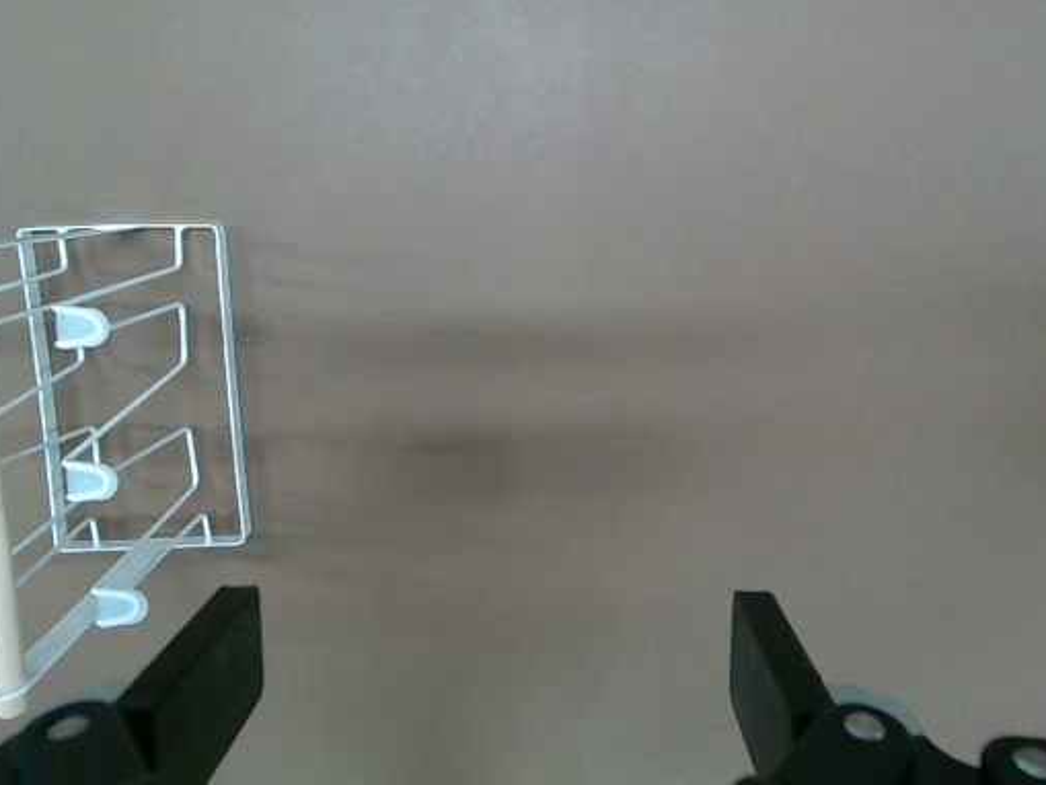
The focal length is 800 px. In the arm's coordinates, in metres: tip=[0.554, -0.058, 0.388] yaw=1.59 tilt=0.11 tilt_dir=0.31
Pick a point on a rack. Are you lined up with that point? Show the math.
Rack: at (103, 290)
Going straight down, the gripper lands at: (516, 289)
Error right in the image ≈ -0.257 m
Error up in the image ≈ 0.009 m
Image right, in the arm's axes = (cos(yaw), sin(yaw)) = (cos(1.59), sin(1.59)) = (-0.019, 1.000)
Image up, in the arm's axes = (-sin(yaw), cos(yaw)) = (-1.000, -0.019)
Move = error right × image right + error up × image up = -0.257 × (-0.019, 1.000) + 0.009 × (-1.000, -0.019) = (-0.004, -0.257) m
Goal = tip + move = (0.554, -0.058) + (-0.004, -0.257) = (0.550, -0.315) m
Length of the move = √((-0.004)² + (-0.257)²) = 0.257 m
Lined up (within 0.02 m)? 0.257 ≥ 0.02, so no
